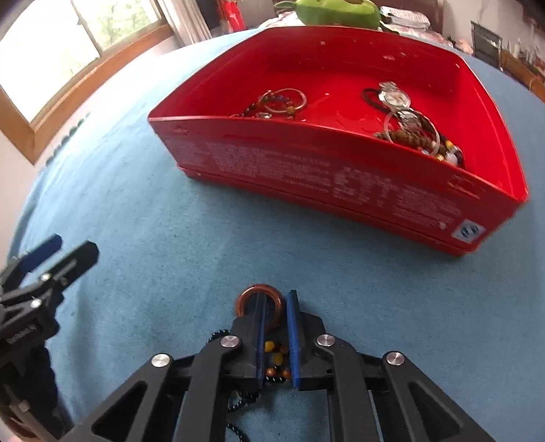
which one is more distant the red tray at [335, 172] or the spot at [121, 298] The spot at [121, 298] is further away.
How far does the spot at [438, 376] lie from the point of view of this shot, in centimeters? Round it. Roughly 8 centimeters from the viewpoint.
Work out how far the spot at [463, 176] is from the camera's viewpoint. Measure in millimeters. Around 66 millimeters.
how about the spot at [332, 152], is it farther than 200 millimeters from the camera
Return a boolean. false
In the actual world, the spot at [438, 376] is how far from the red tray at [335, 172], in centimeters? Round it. Estimated: 13 centimeters.
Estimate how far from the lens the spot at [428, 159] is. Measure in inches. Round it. About 3 inches.
